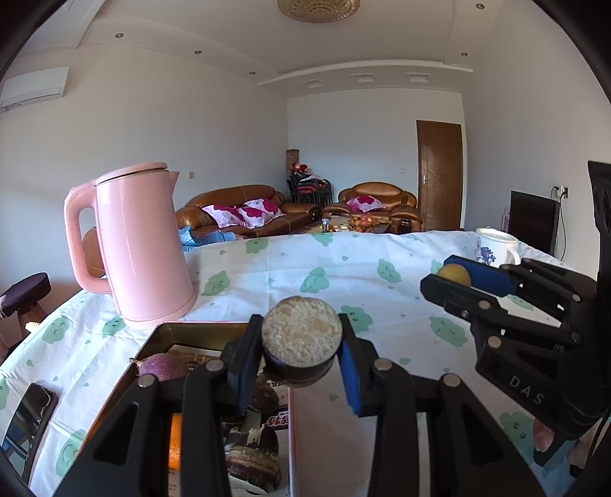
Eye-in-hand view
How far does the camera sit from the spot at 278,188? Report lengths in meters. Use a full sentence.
In camera coordinates, the spot at 278,188 has a depth of 4.314 m.
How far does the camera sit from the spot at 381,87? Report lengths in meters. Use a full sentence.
In camera coordinates, the spot at 381,87 has a depth of 3.307 m.
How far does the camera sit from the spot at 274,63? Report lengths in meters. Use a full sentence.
In camera coordinates, the spot at 274,63 has a depth of 2.641 m.
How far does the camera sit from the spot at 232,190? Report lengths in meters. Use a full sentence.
In camera coordinates, the spot at 232,190 has a depth of 2.995 m.
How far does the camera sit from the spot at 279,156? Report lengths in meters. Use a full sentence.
In camera coordinates, the spot at 279,156 has a depth of 4.226 m.
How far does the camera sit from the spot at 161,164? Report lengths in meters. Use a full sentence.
In camera coordinates, the spot at 161,164 has a depth of 0.266 m.
